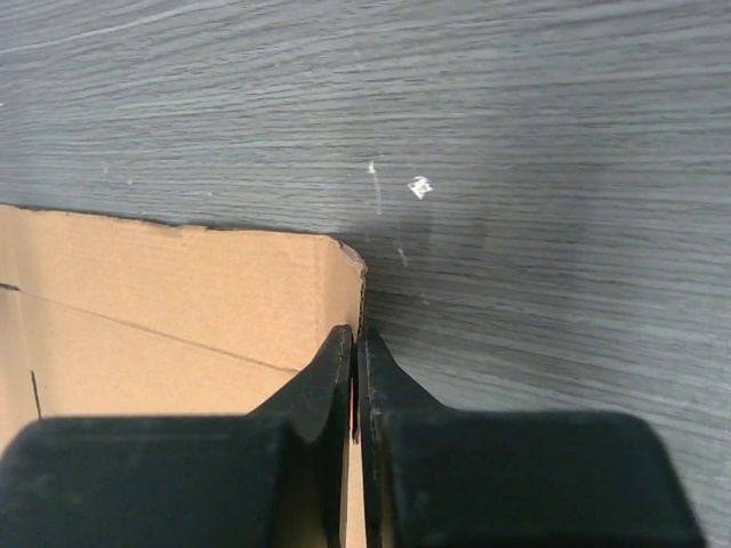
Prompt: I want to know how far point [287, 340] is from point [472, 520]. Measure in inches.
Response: 6.7

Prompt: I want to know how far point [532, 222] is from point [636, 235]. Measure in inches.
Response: 1.1

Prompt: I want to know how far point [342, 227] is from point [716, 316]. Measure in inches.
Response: 4.5

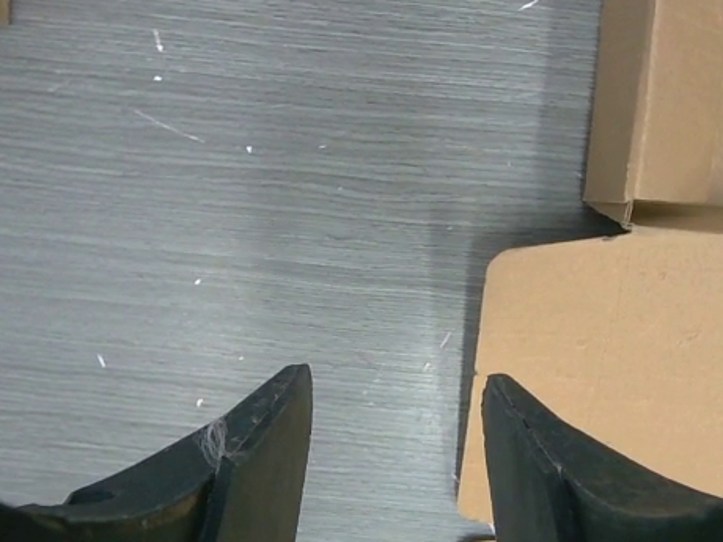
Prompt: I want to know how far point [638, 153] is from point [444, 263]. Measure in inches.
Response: 4.2

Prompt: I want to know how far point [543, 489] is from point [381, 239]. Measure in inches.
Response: 9.3

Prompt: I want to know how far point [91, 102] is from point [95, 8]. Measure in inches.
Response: 1.7

